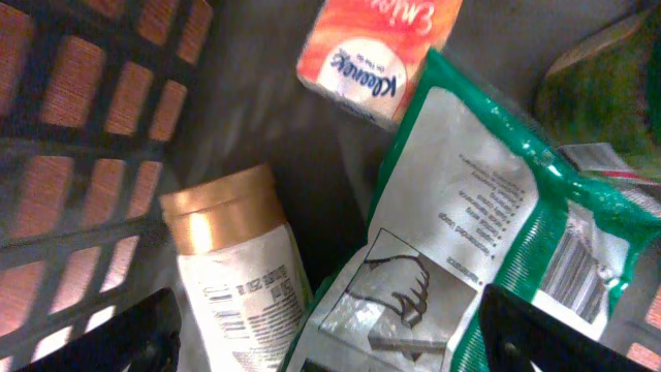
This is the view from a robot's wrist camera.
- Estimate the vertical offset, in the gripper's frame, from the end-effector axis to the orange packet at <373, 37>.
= Up 67 millimetres.
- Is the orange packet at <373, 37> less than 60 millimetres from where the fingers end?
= No.
